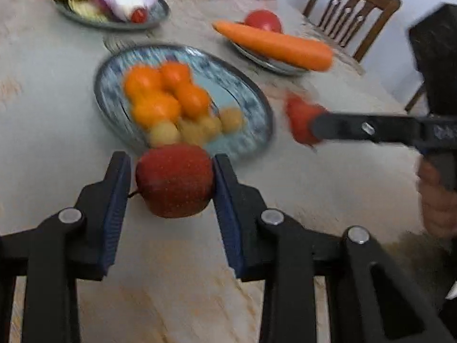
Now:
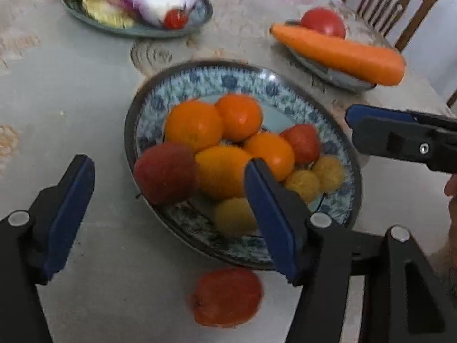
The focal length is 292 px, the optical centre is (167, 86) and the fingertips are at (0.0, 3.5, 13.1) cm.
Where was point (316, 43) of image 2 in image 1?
[251, 35]
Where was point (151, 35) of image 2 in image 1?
[120, 28]
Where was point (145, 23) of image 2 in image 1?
[116, 19]
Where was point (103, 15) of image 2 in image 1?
[84, 12]
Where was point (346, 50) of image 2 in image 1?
[279, 41]
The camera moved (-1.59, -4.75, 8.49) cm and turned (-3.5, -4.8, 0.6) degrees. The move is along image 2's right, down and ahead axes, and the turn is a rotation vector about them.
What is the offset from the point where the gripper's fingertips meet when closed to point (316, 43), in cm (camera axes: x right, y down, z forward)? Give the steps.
Same point in image 1: (251, 35)
Lens distortion: too large to triangulate
Estimated depth: about 27.8 cm
Right of the camera: about 15.9 cm
Down from the camera: about -4.6 cm
Offset = (right, down, depth) - fingertips = (15.9, -4.6, 27.8) - (0.0, 3.5, 13.1) = (15.9, -8.1, 14.7) cm
Between the fingers? no
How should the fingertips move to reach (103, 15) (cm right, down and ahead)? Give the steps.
Same point in image 1: (84, 12)
Lens distortion: too large to triangulate
Estimated depth: about 27.0 cm
Right of the camera: about -6.1 cm
Down from the camera: about -6.8 cm
Offset = (right, down, depth) - fingertips = (-6.1, -6.8, 27.0) - (0.0, 3.5, 13.1) = (-6.1, -10.3, 13.9) cm
Between the fingers? no
